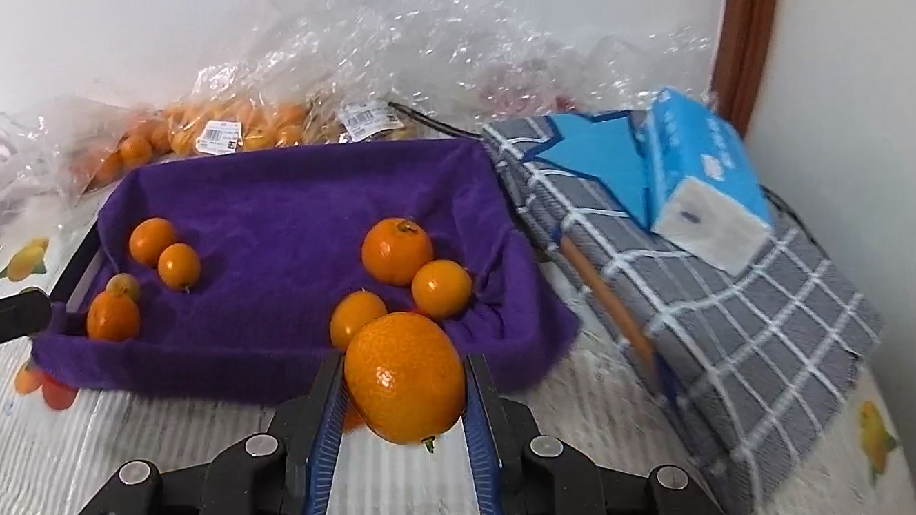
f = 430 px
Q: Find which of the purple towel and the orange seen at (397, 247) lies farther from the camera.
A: purple towel
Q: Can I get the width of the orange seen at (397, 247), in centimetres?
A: 3.7
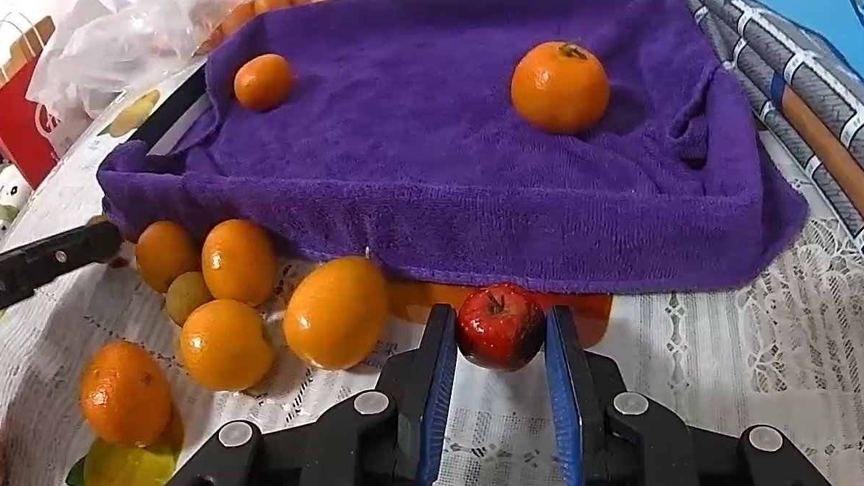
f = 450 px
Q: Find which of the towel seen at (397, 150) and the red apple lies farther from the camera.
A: towel
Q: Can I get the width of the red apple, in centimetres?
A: 2.1
